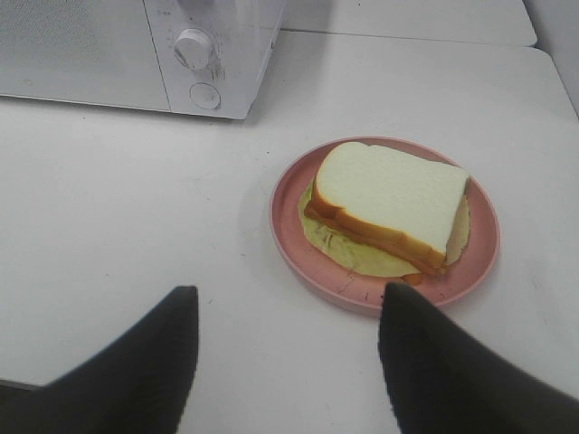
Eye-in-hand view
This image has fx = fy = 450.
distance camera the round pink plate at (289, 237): About 41.8 cm
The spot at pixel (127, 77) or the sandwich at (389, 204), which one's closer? The sandwich at (389, 204)
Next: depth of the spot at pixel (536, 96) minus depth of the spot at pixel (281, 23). About -10.7 cm
